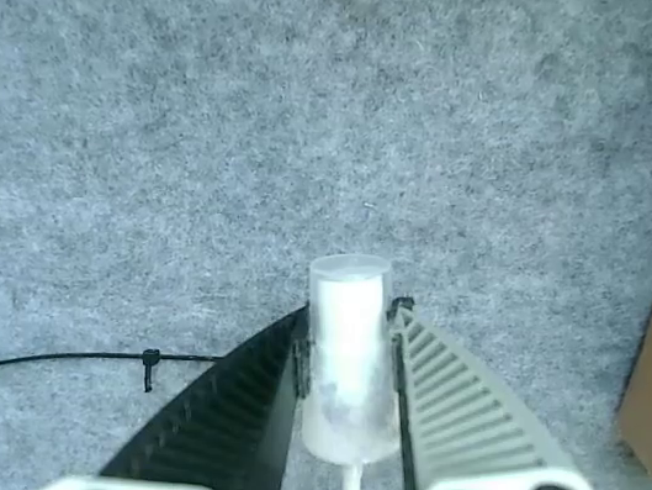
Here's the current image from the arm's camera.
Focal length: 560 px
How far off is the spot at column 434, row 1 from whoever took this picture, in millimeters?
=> 149 mm from the camera.
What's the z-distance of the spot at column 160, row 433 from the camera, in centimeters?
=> Maybe 9.4 cm.
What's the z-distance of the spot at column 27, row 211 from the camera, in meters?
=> Roughly 0.176 m from the viewpoint.
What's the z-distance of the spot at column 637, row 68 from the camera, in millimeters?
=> Around 149 mm.
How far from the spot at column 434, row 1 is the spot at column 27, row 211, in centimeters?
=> They're about 13.6 cm apart.
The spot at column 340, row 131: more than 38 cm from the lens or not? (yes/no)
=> no
